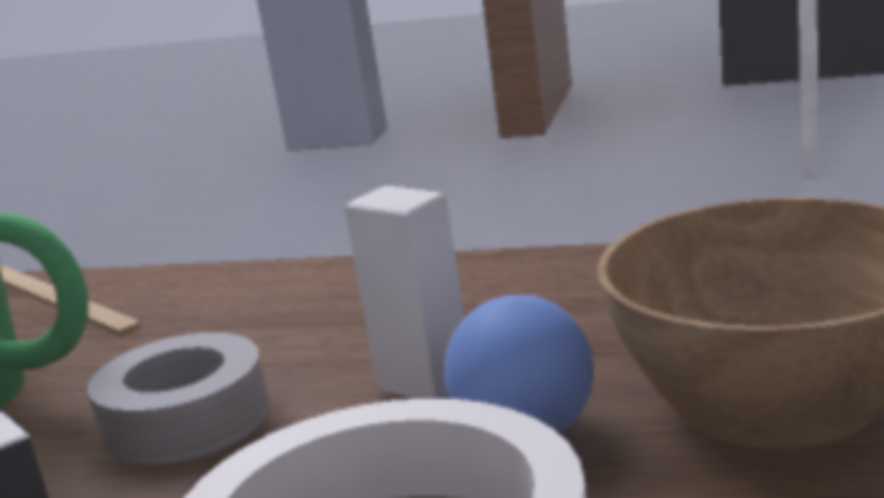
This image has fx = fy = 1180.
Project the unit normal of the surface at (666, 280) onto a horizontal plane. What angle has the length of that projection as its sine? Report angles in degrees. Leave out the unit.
69
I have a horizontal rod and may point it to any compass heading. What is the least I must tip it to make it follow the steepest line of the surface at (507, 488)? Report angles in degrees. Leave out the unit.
90
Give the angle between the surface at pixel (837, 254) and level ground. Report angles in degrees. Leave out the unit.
70
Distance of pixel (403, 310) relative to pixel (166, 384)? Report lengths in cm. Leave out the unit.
9
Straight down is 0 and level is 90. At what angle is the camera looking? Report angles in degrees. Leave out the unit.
70
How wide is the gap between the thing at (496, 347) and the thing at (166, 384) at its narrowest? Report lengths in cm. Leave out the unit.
7
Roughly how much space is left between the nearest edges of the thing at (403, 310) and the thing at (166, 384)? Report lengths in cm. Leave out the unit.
4
